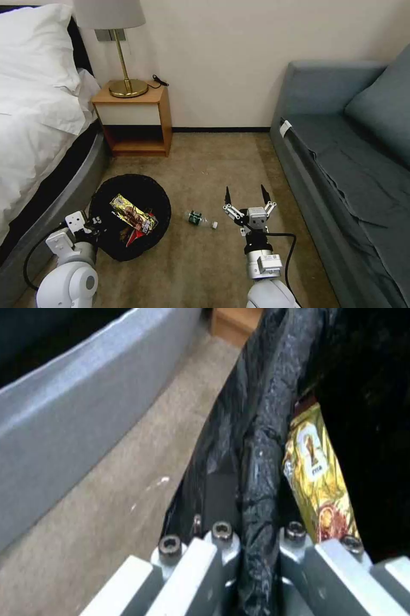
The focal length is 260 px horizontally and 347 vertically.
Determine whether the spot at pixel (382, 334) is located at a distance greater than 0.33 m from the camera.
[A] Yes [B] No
[B] No
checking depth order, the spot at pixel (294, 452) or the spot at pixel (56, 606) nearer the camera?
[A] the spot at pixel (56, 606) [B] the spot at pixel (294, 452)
[B] the spot at pixel (294, 452)
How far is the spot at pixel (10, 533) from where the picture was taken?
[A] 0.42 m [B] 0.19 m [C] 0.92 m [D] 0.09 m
[A] 0.42 m
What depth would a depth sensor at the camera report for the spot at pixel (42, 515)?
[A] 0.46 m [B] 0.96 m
[A] 0.46 m
